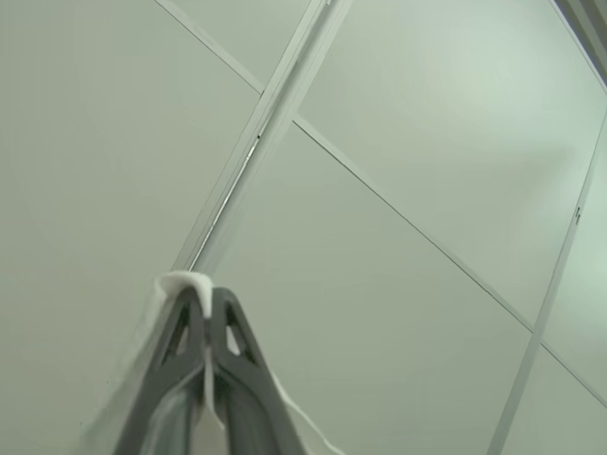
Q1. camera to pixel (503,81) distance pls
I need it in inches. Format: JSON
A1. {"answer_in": 46.4}

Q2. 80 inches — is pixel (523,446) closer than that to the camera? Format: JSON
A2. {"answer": true}

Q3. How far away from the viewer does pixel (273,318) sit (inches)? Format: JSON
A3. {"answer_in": 29.7}

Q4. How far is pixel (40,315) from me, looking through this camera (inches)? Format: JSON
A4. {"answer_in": 20.6}

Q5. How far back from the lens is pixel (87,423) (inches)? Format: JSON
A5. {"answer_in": 21.9}

